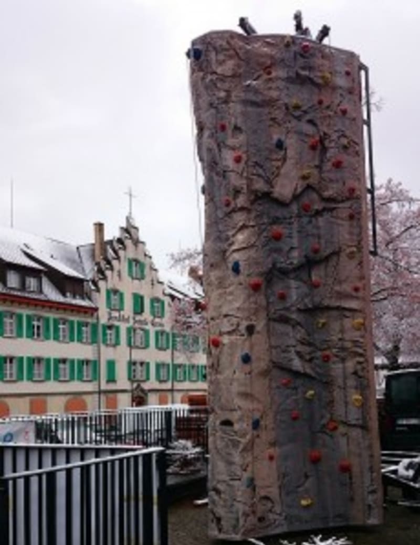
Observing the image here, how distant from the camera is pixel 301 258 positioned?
9.38 meters

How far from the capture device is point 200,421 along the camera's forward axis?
54.7 feet

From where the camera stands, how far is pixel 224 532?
8883mm

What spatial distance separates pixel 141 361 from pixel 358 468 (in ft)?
139

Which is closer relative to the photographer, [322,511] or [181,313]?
[322,511]

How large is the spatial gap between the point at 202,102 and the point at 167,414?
8.21 meters

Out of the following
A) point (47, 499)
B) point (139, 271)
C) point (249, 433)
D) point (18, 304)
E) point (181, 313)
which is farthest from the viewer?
point (139, 271)

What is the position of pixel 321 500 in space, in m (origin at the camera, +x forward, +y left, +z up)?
(9.08, -1.19, -2.44)

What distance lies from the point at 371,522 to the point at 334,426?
43.5 inches

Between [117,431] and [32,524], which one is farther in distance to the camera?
[117,431]

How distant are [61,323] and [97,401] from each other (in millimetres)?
4872

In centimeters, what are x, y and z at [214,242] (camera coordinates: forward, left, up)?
(941, -6, 33)

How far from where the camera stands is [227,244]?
930 cm

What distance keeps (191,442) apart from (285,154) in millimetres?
7921

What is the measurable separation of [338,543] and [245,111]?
467cm

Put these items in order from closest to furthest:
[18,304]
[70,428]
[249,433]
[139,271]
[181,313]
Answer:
[249,433] → [70,428] → [181,313] → [18,304] → [139,271]

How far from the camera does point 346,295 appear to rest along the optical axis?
938 centimetres

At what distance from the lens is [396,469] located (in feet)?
35.7

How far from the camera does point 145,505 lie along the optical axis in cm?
639

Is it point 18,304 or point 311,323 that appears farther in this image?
point 18,304

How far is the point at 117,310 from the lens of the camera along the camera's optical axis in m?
49.2

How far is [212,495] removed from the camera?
9.10 m

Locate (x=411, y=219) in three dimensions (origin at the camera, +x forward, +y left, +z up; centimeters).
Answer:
(2772, -659, 173)
